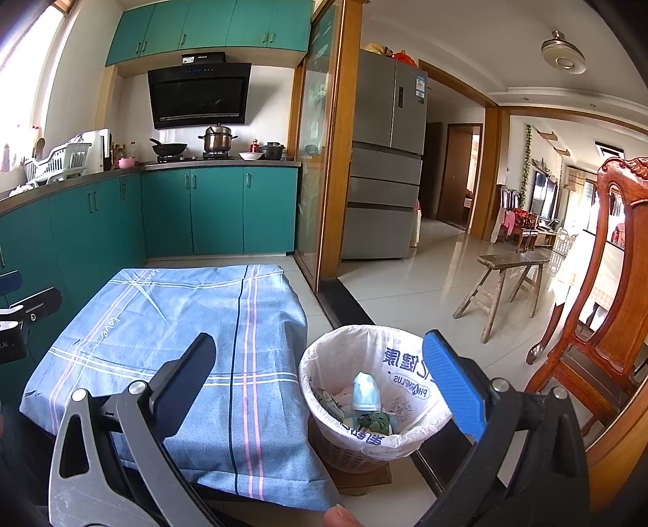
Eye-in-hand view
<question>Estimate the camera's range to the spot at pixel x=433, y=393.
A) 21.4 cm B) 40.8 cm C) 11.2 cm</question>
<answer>B)</answer>
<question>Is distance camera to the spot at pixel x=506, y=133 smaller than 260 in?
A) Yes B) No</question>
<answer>A)</answer>
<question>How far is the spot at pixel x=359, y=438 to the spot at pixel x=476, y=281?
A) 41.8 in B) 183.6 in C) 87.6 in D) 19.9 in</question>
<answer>C)</answer>
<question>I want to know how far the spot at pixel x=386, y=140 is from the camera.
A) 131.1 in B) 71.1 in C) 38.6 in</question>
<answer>B)</answer>
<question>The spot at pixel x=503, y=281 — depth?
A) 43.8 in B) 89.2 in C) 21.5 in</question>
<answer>A)</answer>
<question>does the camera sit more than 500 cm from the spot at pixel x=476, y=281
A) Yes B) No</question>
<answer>B)</answer>
